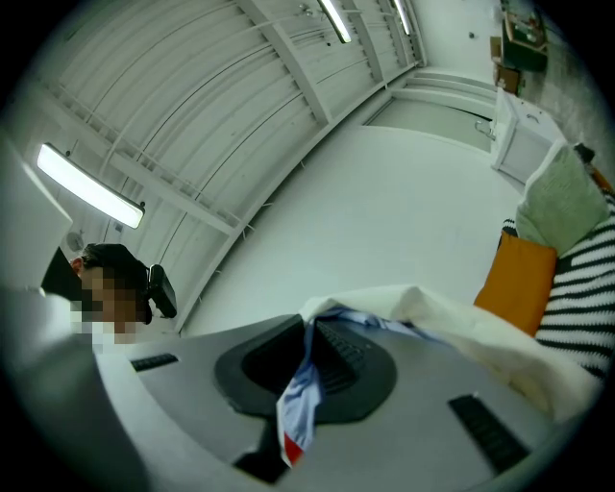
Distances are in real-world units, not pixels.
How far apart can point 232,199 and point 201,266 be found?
82.6 centimetres

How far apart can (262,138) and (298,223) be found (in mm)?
918

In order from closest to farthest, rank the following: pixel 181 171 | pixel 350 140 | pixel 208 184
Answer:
pixel 181 171 < pixel 208 184 < pixel 350 140

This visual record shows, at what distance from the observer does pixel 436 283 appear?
1.986 ft

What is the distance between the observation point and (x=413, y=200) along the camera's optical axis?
2.678ft

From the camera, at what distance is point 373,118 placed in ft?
4.955

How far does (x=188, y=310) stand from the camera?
1.370m

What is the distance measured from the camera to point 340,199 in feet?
3.564

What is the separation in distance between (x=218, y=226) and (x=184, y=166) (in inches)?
23.84

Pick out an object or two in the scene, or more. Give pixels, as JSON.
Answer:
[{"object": "white ribbed metal ceiling", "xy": [191, 105]}]

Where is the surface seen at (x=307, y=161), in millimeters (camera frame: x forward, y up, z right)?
(1471, 906, -11)

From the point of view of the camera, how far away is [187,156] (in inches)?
33.83

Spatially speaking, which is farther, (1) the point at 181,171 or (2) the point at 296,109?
(2) the point at 296,109

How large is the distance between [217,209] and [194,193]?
262 millimetres

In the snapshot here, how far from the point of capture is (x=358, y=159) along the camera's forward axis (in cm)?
115.8

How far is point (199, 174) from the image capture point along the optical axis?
39.25 inches

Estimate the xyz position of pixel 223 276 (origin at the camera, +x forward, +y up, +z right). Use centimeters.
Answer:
(141.8, -35.0, -92.7)

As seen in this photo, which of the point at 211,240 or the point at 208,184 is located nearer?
the point at 208,184
